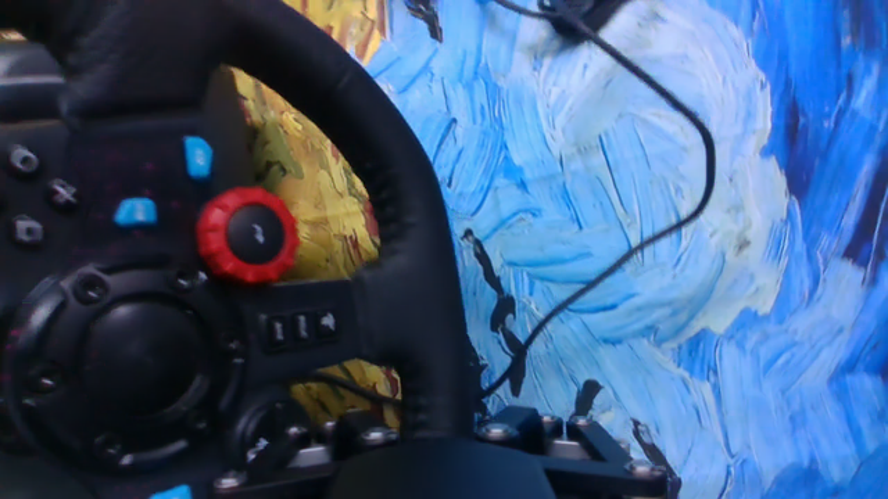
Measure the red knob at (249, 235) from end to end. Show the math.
Actual span ≈ 3.6 cm
Edges: (197, 235), (297, 235)
Span in the image = 297 − 197 = 100 px
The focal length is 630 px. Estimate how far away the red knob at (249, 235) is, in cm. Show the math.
Distance from the camera = focal length × actual span / span in the image = 630 × 3.6 / 100 = 22.7 cm
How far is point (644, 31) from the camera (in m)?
0.35
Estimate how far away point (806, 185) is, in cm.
35.1
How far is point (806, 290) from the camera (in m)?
0.35
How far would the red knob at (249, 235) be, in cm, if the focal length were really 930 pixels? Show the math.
Distance from the camera = focal length × actual span / span in the image = 930 × 3.6 / 100 = 33.5 cm
